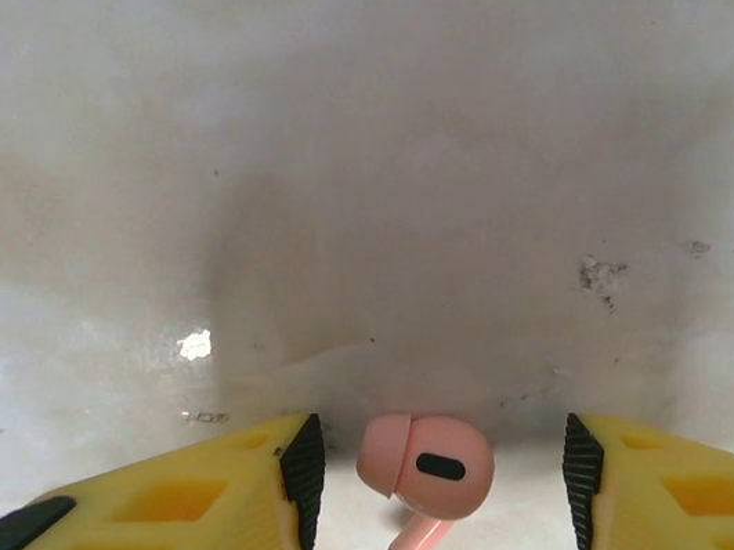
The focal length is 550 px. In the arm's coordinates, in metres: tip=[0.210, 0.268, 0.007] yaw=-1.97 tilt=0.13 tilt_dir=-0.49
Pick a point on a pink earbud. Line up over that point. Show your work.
Pink earbud: pixel (434, 460)
Going straight down, the gripper lands at: (446, 440)
Error right in the image ≈ -0.002 m
Error up in the image ≈ 0.002 m
Image right, in the arm's axes = (cos(yaw), sin(yaw)) = (cos(-1.97), sin(-1.97)) = (-0.389, -0.921)
Image up, in the arm's axes = (-sin(yaw), cos(yaw)) = (0.921, -0.389)
Move = error right × image right + error up × image up = -0.002 × (-0.389, -0.921) + 0.002 × (0.921, -0.389) = (0.003, 0.001) m
New position = tip + move = (0.210, 0.268) + (0.003, 0.001) = (0.213, 0.269) m
Distance to move = √(0.003² + 0.001²) = 0.003 m
Lined up before moving (within 0.02 m)? 0.003 < 0.02, so yes
